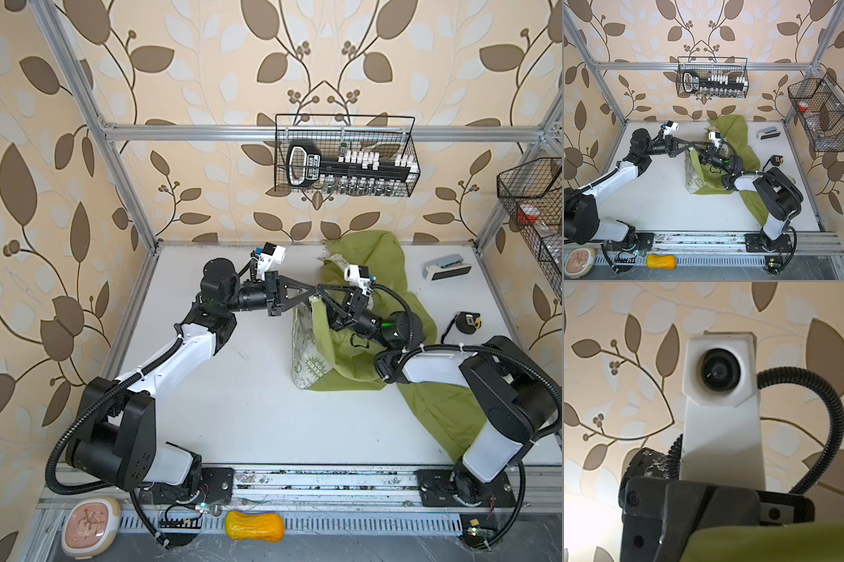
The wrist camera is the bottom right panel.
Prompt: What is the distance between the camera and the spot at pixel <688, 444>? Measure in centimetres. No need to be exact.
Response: 19 cm.

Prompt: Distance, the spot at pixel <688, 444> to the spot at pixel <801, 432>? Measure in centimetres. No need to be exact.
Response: 49 cm.

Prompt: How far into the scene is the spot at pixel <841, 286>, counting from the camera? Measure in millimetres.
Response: 636 mm.

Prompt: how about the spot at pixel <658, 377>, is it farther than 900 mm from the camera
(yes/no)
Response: No.

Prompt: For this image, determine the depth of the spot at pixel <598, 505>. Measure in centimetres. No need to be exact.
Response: 75 cm.

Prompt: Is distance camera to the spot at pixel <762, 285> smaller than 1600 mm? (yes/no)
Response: Yes.

